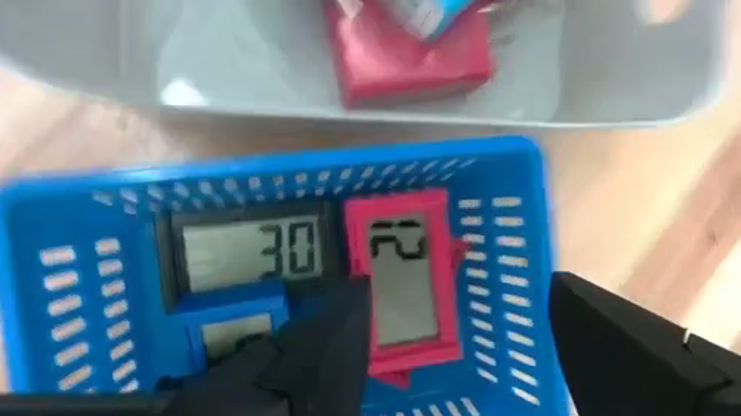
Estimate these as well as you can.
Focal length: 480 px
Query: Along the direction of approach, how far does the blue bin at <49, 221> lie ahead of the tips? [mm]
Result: 21mm from the fingertips.
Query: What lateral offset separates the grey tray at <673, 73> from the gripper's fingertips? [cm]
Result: My estimate is 6.9cm to the right.
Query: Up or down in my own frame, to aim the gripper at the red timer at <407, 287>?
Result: It's down in the gripper's frame.
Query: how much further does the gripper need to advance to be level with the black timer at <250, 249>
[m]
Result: Estimated 0.054m.
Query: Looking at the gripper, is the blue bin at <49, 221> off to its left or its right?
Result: I'd say left.
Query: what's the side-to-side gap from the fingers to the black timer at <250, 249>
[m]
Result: Around 0.070m to the left.
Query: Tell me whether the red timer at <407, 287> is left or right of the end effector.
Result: Left.
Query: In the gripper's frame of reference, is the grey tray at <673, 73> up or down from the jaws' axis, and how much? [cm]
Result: Shift 4.5cm up.
